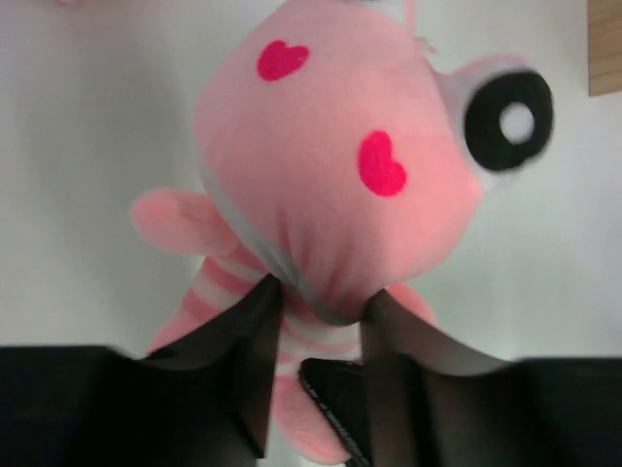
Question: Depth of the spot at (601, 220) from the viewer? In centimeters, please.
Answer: 45.0 cm

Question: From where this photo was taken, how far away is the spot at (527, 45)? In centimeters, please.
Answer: 38.6 cm

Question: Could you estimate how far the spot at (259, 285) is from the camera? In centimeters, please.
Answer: 12.7 cm

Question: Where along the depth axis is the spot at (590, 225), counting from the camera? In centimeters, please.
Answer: 44.6 cm

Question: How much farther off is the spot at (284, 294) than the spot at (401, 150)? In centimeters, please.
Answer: 2.4 cm

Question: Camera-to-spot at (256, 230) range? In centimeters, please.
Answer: 12.6 cm

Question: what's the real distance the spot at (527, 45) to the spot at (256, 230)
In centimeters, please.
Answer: 40.1 cm

